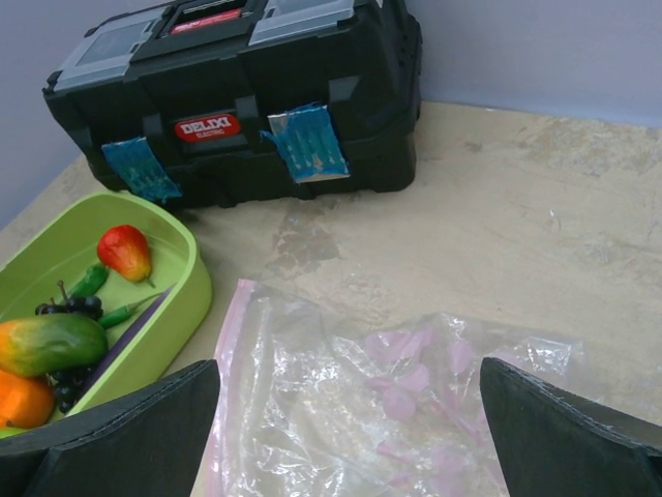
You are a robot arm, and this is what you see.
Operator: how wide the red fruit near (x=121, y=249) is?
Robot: Roughly 7.0 centimeters.
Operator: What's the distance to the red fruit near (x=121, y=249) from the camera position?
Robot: Roughly 55.9 centimeters.
